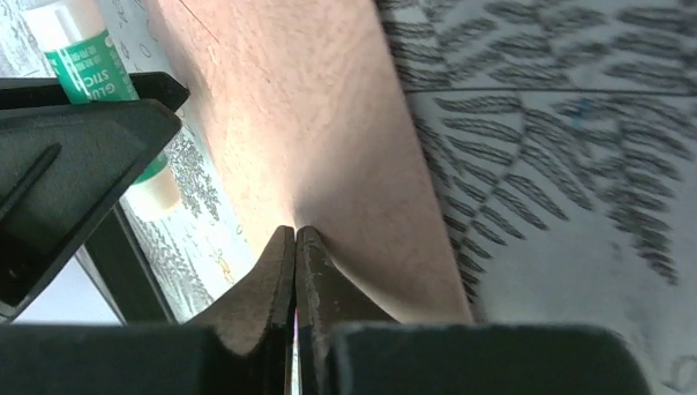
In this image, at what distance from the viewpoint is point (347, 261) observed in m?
0.14

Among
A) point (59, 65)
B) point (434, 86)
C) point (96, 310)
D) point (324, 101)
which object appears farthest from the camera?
point (96, 310)

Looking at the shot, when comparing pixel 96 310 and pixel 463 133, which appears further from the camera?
pixel 96 310

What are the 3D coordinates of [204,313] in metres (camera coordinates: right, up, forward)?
(-0.023, -0.019, 0.080)

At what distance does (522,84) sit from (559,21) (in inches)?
0.43

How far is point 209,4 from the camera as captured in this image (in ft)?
0.41

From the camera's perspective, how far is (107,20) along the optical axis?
0.20 m

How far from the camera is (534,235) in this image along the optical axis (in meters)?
0.09

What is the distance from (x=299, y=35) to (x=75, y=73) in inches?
2.94

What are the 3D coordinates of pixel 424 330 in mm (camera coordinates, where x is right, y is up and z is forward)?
(5, -9, 34)

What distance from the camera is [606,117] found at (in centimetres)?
6.9

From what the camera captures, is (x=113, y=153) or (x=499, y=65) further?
(x=113, y=153)

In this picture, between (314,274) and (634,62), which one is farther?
(314,274)

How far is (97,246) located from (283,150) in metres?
0.32

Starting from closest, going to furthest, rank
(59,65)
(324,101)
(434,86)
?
(434,86)
(324,101)
(59,65)

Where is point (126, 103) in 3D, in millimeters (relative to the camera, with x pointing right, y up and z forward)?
(-65, 28, 140)

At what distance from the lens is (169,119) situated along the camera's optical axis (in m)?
0.14

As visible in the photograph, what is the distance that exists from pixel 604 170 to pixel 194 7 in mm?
109

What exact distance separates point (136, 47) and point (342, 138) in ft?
0.40

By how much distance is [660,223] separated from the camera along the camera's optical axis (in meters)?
0.07

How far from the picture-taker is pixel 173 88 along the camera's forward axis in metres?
0.16

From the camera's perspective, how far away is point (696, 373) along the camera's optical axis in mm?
80

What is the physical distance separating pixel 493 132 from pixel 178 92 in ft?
0.39
